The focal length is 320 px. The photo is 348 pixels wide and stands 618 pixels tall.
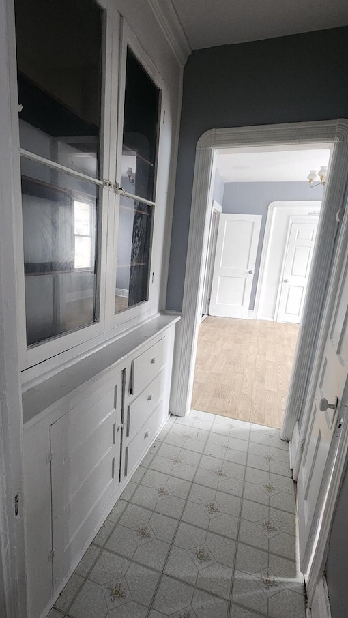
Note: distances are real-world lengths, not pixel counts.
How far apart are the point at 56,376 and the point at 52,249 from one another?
0.49 meters

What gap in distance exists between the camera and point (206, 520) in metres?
1.68

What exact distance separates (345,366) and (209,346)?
3354 mm

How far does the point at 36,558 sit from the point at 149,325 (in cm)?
136

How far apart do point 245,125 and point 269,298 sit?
449 cm

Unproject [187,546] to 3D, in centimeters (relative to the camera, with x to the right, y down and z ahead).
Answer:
(6, 116, 152)

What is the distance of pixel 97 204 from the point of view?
1511 mm

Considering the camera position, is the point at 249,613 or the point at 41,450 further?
the point at 249,613

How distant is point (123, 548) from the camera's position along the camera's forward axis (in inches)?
57.7

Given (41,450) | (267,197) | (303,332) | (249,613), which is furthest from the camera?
(267,197)

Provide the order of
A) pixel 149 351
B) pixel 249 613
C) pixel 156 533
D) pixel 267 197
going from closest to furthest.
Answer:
1. pixel 249 613
2. pixel 156 533
3. pixel 149 351
4. pixel 267 197

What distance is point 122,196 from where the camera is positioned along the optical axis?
1.71m

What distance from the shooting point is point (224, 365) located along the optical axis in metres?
3.95

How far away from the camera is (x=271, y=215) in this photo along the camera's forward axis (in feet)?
20.0

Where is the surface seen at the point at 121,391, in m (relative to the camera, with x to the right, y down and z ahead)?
(-0.27, 0.43, 1.61)

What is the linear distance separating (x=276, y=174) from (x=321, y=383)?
4.72 metres

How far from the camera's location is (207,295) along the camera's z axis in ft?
21.2

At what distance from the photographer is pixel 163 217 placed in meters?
2.37

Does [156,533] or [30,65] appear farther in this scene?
[156,533]

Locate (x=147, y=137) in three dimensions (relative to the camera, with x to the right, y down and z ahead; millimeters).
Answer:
(-162, -1020, 2001)

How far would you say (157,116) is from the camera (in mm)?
2075

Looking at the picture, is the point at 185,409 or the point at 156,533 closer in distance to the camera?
the point at 156,533

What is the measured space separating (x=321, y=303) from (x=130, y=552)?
1.85 meters
